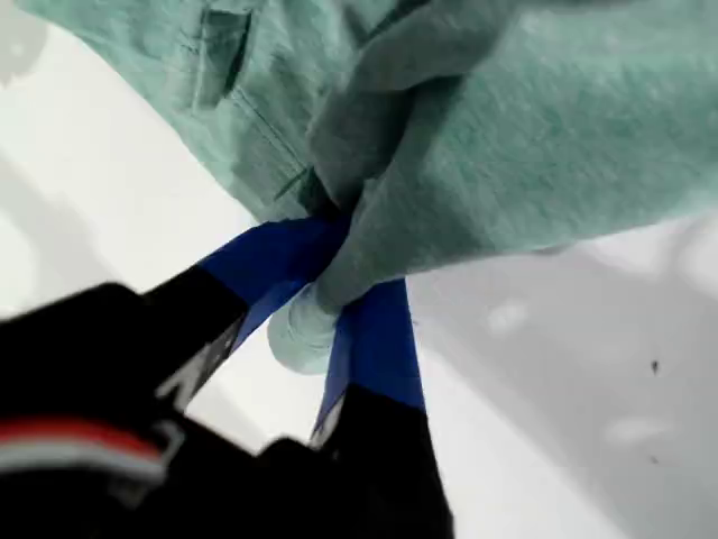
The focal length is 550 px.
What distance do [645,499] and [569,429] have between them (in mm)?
29

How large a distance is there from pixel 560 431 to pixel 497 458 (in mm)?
23

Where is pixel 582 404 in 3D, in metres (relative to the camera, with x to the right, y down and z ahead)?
(0.052, 0.031, 0.128)

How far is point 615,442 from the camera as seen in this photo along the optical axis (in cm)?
13.2

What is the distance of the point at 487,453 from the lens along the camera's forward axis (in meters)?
0.152

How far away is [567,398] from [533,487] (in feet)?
0.131

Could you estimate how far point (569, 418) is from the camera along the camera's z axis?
132 millimetres

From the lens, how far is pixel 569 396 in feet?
0.420

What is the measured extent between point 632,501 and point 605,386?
42 mm

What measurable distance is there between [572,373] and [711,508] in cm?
5.2

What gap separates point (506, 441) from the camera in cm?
14.6

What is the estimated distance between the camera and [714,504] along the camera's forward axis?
13.2 centimetres

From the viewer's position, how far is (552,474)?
0.483 feet

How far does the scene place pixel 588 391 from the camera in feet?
0.408

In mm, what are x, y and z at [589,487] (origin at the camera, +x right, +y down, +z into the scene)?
(61, 57, 145)

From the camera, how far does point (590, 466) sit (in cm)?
14.0

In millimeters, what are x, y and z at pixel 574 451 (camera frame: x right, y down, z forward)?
(55, 46, 139)
